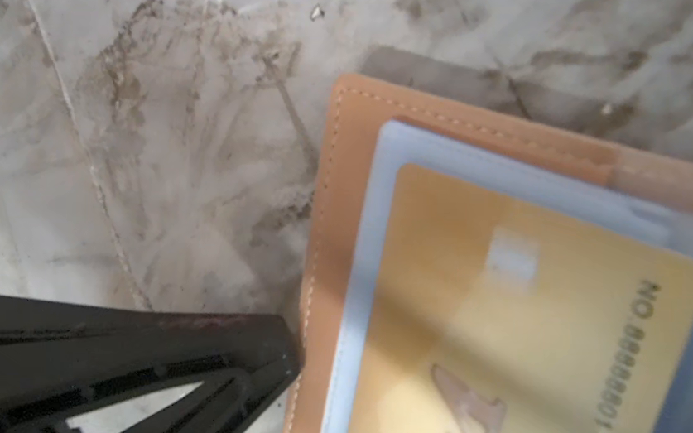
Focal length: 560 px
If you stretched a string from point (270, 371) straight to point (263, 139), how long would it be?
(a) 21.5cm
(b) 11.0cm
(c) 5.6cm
(c)
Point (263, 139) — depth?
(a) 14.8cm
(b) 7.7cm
(a)
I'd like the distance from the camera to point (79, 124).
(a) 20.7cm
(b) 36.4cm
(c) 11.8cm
(a)
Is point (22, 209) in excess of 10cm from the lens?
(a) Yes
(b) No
(a)
